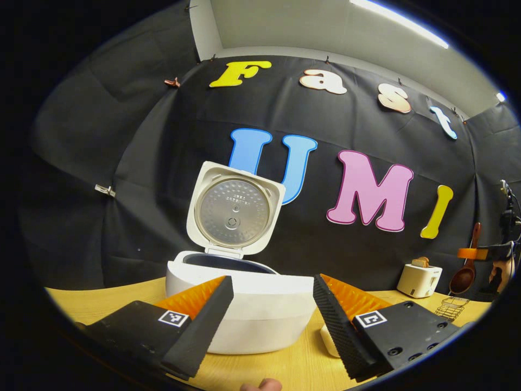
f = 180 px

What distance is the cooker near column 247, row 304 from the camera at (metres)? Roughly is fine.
0.15 metres
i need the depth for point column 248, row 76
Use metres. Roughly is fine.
0.73 metres
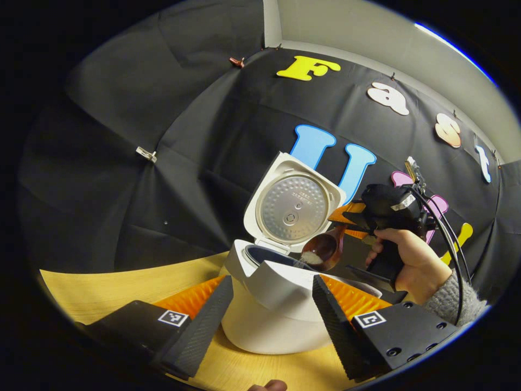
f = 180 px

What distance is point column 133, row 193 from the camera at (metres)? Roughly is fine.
0.54 metres
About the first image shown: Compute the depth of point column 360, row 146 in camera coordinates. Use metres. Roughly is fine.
0.58 metres
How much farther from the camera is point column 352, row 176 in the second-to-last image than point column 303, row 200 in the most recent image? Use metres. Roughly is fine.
0.13 metres
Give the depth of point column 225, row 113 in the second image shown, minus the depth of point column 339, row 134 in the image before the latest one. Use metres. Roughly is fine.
0.10 metres
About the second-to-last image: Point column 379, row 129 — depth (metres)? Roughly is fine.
0.57 metres
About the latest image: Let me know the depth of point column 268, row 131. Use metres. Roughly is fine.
0.67 metres
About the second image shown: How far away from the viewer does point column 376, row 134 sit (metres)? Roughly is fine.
0.56 metres
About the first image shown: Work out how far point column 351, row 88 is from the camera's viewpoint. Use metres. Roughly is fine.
0.63 metres
